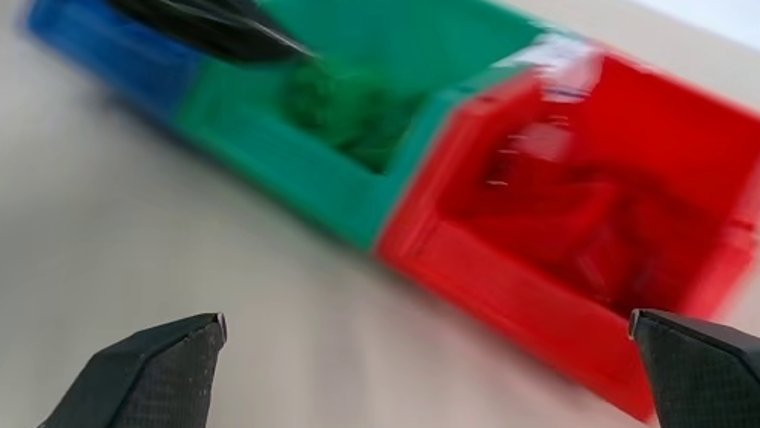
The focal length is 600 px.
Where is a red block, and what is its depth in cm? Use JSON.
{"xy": [638, 206], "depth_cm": 30.5}
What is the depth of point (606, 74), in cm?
31.8
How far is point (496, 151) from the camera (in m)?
0.272
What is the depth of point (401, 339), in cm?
24.7
